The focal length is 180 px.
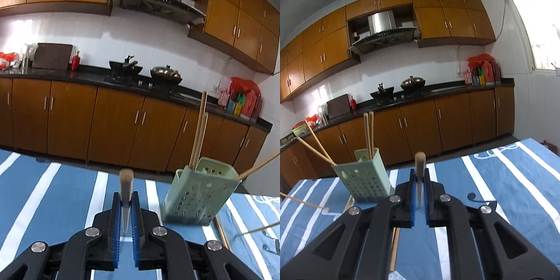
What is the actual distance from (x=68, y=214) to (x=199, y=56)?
207.7 centimetres

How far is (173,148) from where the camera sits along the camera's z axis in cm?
160.0

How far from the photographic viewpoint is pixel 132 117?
1.421 metres

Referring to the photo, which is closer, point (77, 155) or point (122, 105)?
point (122, 105)

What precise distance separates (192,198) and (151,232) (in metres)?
0.285

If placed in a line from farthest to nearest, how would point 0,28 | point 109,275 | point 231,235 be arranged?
1. point 0,28
2. point 231,235
3. point 109,275

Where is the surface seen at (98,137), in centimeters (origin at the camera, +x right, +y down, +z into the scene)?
(-34.8, -2.4, 145.1)

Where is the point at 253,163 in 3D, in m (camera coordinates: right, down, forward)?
(1.424, 0.258, 1.838)

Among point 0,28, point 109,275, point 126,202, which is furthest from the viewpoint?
point 0,28

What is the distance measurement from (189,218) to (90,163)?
1347 millimetres

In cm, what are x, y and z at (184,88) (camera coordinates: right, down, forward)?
(52.5, -60.6, 194.5)

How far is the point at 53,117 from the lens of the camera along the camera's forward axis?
4.301ft

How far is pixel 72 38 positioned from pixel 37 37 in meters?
0.420

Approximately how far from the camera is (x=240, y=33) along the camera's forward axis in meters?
1.396

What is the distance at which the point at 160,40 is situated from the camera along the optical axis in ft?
5.568

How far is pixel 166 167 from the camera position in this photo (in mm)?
1687

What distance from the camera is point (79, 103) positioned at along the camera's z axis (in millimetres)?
1304

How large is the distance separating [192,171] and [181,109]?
1229mm

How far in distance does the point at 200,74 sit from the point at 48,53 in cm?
171.3

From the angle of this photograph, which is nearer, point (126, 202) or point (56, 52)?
point (126, 202)

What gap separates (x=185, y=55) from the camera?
5.893ft

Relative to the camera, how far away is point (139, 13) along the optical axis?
5.060ft

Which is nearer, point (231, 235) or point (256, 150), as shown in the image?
point (231, 235)
